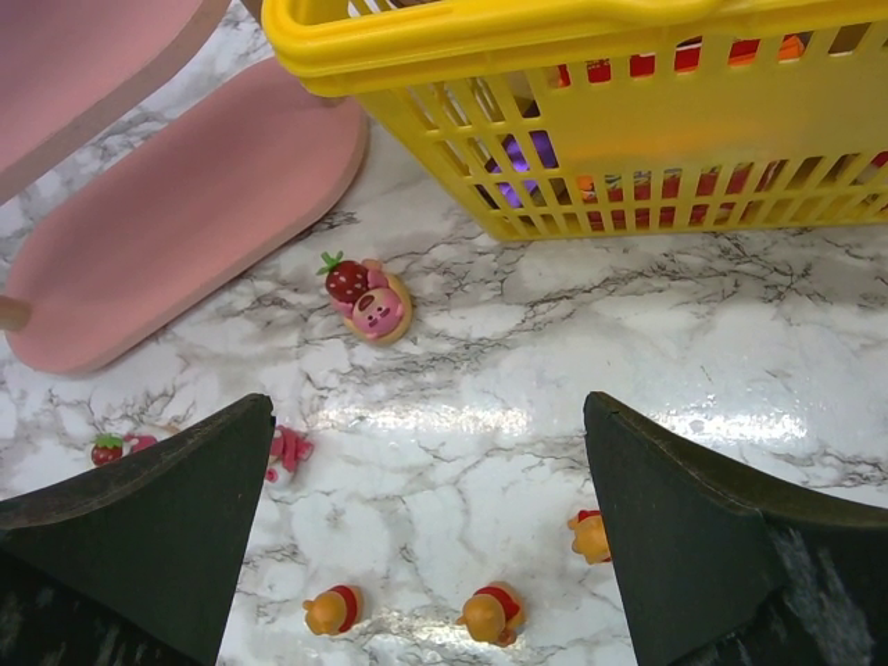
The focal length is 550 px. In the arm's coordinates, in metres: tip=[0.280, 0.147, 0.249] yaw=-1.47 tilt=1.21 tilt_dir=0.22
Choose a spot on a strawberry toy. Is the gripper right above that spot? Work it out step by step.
Strawberry toy: at (368, 299)
Going straight down, the gripper lands at: (547, 470)
Offset right in the picture: about -0.112 m
Offset up in the picture: about 0.120 m
Picture right, in the arm's axes = (cos(yaw), sin(yaw)) = (cos(-1.47), sin(-1.47)) = (0.101, -0.995)
Picture up, in the arm's axes = (-sin(yaw), cos(yaw)) = (0.995, 0.101)
Move = offset right * picture right + offset up * picture up = -0.112 * (0.101, -0.995) + 0.120 * (0.995, 0.101) = (0.108, 0.124) m
New position = tip + move = (0.280, 0.147) + (0.108, 0.124) = (0.388, 0.271) m
Length of the move = sqrt(0.108^2 + 0.124^2) = 0.164 m
Lined up (within 0.02 m)? 0.164 >= 0.02, so no
